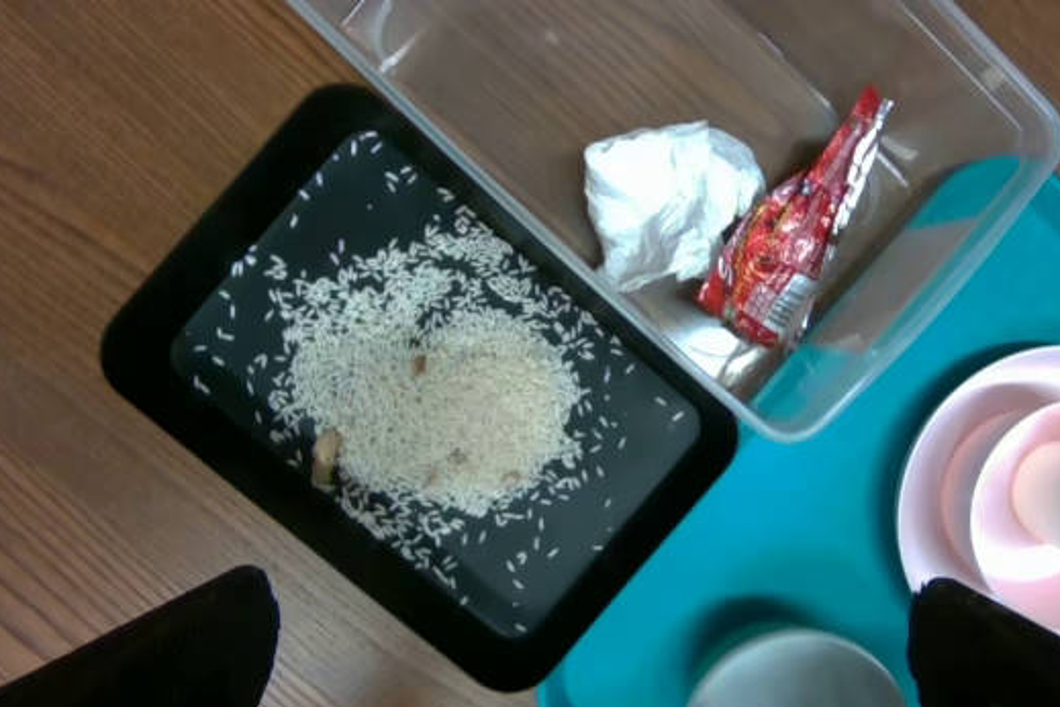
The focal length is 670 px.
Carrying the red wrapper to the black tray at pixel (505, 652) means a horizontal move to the left in the frame.
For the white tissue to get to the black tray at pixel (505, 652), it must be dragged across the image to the left.
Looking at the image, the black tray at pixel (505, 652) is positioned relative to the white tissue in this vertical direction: down.
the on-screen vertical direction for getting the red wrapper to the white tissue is up
